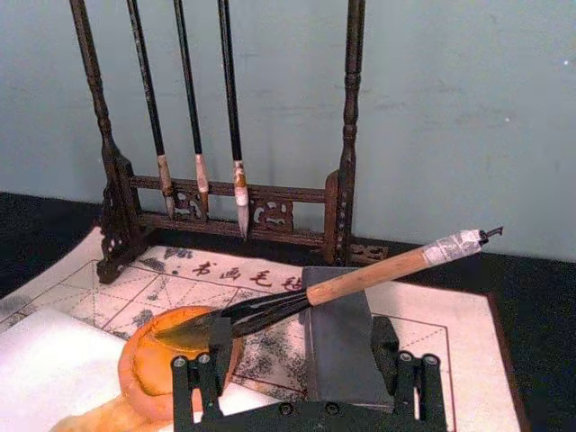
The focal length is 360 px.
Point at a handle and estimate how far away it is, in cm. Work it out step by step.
Pixel: (463, 243)
Edges: (307, 294), (482, 237)
Span in the image = √((482 - 307)² + (294 - 237)²) = 184 px
Physical span ≈ 11.1 cm
Depth = focal length × physical span / span in the image = 360 × 11.1 / 184 = 21.7 cm
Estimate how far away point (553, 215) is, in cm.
38.5
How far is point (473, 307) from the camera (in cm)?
33.1
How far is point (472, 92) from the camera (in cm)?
35.7
